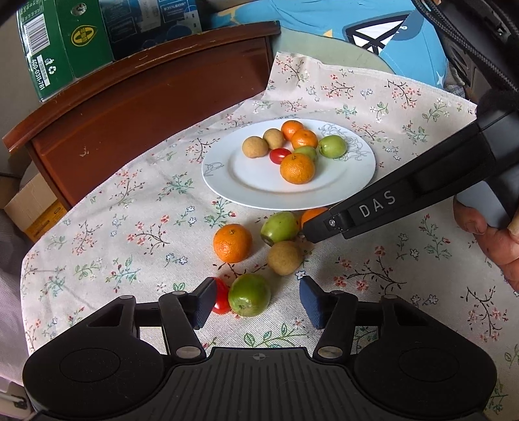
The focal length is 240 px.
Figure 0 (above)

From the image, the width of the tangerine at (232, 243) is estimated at 1.3 inches.
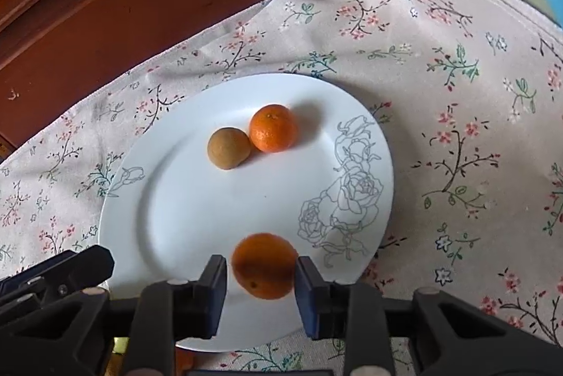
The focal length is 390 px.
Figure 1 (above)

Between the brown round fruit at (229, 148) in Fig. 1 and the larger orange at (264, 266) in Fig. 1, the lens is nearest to the larger orange.
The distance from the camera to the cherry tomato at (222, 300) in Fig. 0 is 6.5 inches.
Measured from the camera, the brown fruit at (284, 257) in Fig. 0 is 7.0 inches away.
